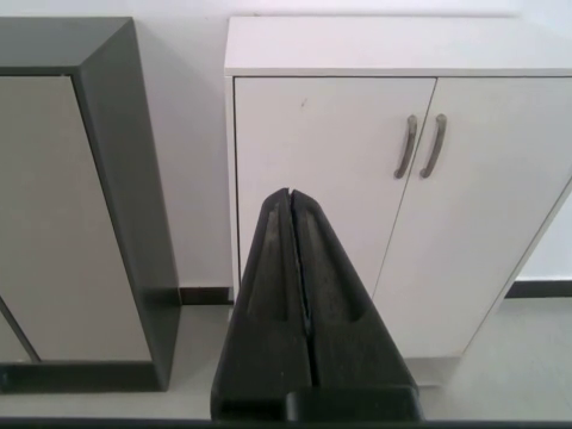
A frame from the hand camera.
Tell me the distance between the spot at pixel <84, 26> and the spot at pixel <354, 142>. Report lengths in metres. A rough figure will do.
0.42 metres
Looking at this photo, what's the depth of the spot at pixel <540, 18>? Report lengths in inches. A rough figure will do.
26 inches
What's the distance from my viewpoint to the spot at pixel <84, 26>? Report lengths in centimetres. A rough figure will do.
54 centimetres
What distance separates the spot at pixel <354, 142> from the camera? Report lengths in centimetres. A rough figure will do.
50 centimetres
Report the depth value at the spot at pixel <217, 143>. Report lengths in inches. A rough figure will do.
30 inches
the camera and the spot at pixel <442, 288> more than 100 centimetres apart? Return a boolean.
false
